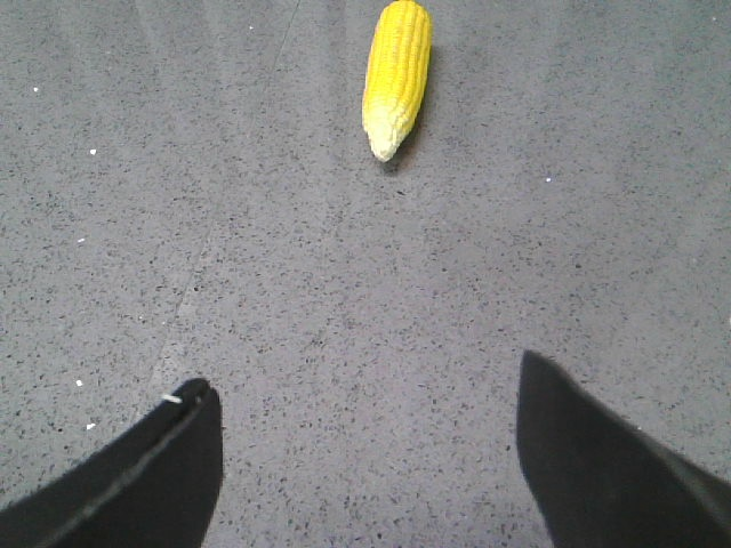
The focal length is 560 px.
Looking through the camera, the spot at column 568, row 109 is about 18.0 in away.
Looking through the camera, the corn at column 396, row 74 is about 16.3 in away.
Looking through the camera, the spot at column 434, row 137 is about 17.1 in away.
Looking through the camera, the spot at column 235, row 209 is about 15.0 in away.
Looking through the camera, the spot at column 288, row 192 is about 15.5 in away.
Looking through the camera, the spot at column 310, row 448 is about 10.8 in away.
